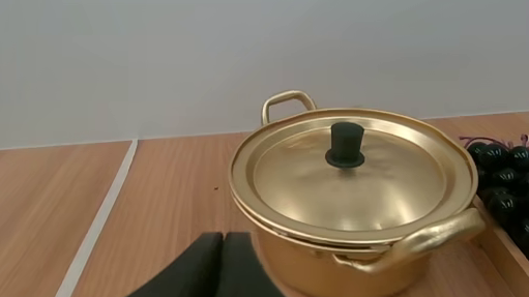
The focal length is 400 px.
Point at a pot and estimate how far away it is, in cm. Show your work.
Pixel: (354, 192)
Edges: (229, 175), (475, 233)
Apparent size = √((475 − 229)² + (233 − 175)²) = 253 px
True size ≈ 15.8 cm
Distance from the camera = focal length × true size / apparent size = 400 × 15.8 / 253 = 25.0 cm
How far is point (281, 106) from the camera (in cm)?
48.1
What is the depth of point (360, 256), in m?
0.22
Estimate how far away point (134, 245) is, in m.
0.33
